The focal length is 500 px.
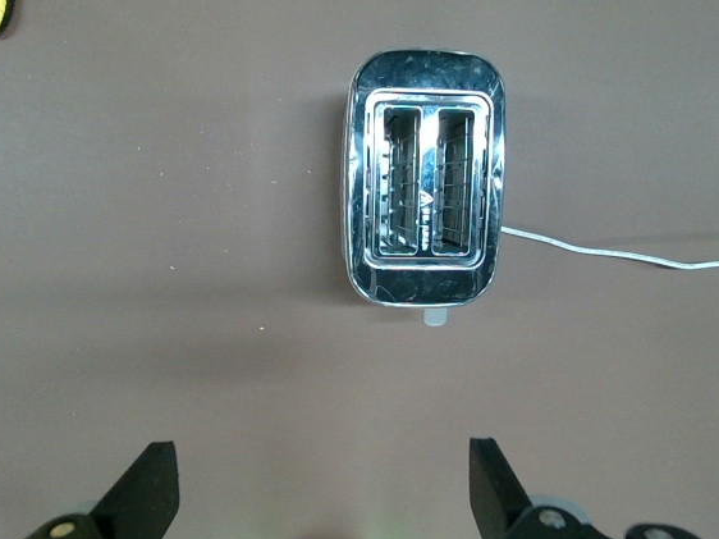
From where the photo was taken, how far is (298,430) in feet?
2.29

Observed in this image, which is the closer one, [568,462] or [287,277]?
[287,277]

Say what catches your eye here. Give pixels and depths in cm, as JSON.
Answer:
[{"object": "toaster", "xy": [426, 196], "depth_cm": 47.8}]

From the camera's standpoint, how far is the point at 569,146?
0.66 metres

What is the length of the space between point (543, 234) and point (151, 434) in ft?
1.99

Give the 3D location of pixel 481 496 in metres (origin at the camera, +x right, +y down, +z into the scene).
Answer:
(0.034, 0.063, 0.137)

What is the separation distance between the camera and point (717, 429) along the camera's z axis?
0.73 meters

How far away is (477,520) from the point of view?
0.14m

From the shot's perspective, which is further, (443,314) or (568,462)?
(568,462)

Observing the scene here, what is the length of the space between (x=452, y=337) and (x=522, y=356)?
0.11 metres

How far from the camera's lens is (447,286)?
1.611ft

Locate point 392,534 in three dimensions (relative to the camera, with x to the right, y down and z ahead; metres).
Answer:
(0.048, 0.392, 0.730)

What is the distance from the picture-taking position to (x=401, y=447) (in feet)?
2.33

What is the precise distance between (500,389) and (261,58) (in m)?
0.55

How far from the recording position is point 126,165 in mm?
629

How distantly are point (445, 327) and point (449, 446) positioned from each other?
0.18 metres

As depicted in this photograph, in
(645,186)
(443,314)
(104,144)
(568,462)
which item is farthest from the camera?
(568,462)

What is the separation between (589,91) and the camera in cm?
65.1
